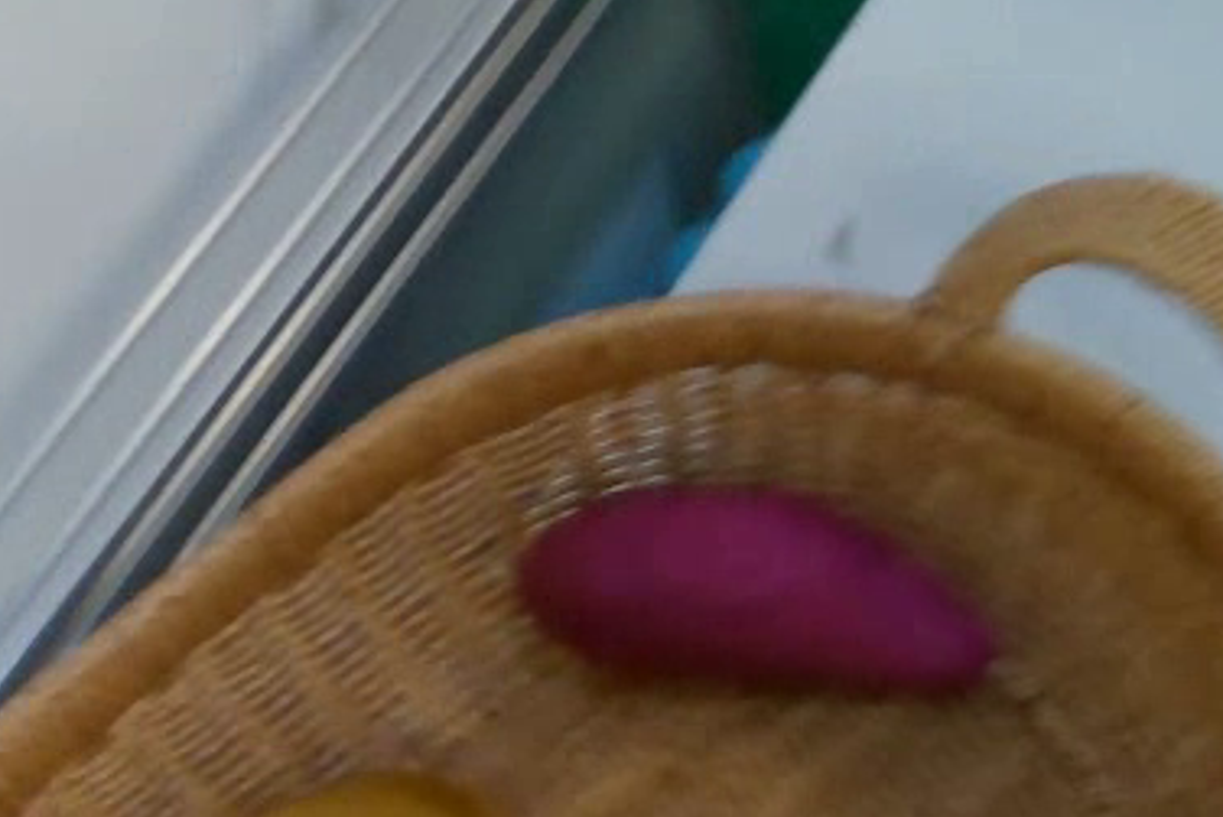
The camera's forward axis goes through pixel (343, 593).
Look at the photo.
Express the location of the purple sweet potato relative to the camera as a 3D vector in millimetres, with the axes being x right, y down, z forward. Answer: [78, -3, 481]
